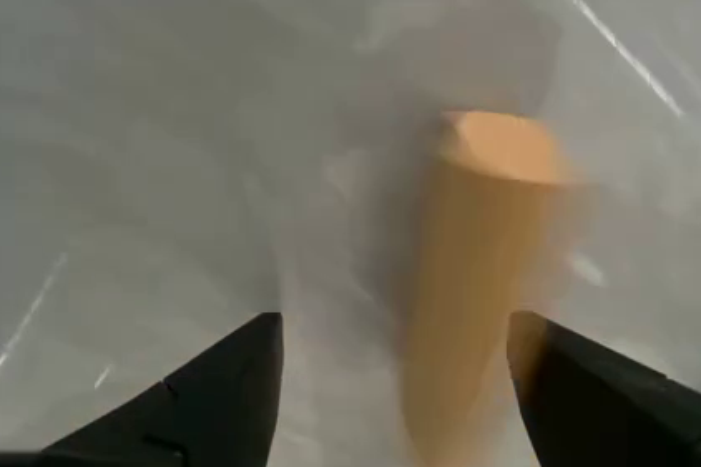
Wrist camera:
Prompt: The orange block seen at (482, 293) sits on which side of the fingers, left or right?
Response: right

